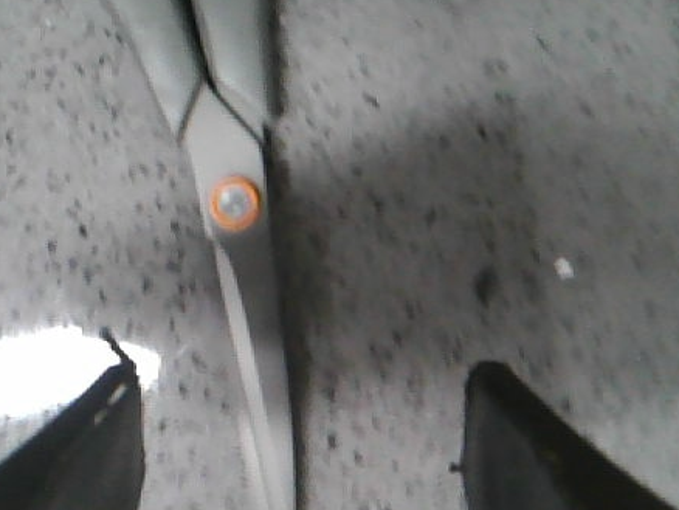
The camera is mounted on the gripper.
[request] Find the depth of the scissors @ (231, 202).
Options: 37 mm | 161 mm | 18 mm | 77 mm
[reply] 161 mm
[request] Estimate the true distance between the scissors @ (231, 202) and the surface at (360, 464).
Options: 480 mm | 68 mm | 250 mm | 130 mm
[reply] 68 mm
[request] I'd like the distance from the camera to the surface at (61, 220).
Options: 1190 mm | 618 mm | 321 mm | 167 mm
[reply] 167 mm
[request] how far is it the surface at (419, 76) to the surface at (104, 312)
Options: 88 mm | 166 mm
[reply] 88 mm
